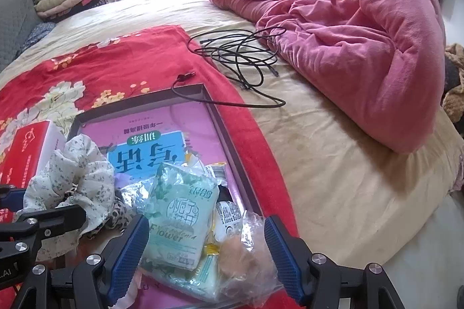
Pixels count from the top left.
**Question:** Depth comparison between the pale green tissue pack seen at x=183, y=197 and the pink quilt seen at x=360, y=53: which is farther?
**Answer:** The pink quilt.

